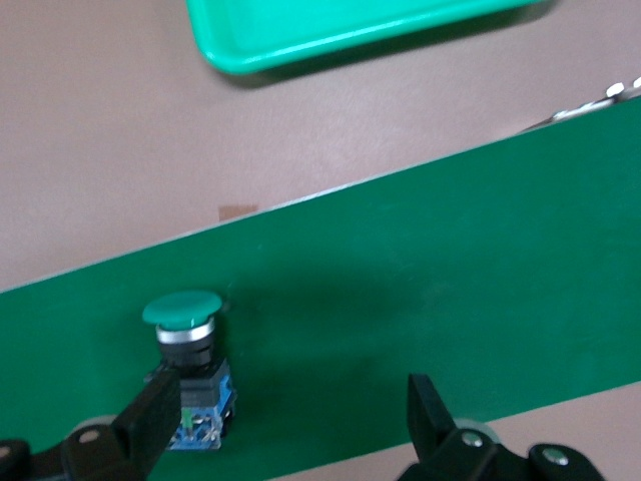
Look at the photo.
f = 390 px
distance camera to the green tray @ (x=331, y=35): 246 millimeters
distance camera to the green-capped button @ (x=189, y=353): 189 millimeters
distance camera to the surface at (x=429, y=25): 243 millimeters
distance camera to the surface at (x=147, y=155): 280 millimeters
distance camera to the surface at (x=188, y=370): 191 millimeters
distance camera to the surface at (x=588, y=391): 209 millimeters
